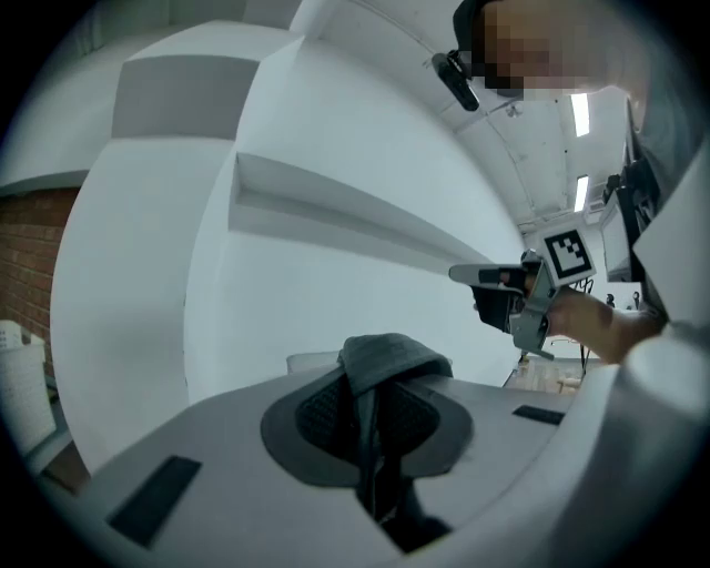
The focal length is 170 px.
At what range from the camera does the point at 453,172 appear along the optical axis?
0.954 metres

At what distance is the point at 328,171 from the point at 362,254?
1.029 feet

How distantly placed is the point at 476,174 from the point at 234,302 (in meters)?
2.246

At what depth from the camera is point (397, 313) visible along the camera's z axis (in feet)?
2.261

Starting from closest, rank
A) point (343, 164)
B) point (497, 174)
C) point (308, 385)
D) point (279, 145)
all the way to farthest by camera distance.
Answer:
point (308, 385), point (279, 145), point (343, 164), point (497, 174)

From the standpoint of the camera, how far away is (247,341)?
39.7cm

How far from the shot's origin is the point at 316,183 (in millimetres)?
436

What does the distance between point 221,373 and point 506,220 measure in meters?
3.236

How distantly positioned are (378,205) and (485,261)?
1.032 m

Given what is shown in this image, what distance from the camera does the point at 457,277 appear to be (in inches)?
8.93

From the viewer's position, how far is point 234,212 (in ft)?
1.350

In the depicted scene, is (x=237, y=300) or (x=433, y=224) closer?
(x=237, y=300)

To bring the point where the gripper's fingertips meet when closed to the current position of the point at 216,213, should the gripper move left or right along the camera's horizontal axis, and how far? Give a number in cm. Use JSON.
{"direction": "left", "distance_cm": 31.6}

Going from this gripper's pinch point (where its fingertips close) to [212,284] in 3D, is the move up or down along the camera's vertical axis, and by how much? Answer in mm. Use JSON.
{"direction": "up", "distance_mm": 49}

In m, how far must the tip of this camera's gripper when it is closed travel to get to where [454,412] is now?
0.067

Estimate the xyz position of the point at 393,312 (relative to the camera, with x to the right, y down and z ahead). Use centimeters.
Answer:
(15.0, 12.3, 67.6)

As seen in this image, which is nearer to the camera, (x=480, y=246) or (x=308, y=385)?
(x=308, y=385)

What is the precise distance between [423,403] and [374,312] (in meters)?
0.568

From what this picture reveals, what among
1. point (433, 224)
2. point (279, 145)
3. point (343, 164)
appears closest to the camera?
point (279, 145)

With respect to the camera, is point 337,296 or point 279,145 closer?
point 279,145

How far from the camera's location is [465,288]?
1.064m

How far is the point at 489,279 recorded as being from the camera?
0.612 ft

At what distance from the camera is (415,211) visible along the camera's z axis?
59.6 cm

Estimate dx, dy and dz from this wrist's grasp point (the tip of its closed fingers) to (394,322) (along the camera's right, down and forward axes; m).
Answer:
(0.146, 0.111, 0.563)

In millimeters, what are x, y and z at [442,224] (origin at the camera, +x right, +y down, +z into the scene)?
(388, -265, 695)

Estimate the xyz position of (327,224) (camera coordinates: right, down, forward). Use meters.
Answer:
(-0.103, -0.206, 0.571)

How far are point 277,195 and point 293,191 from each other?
0.061 m
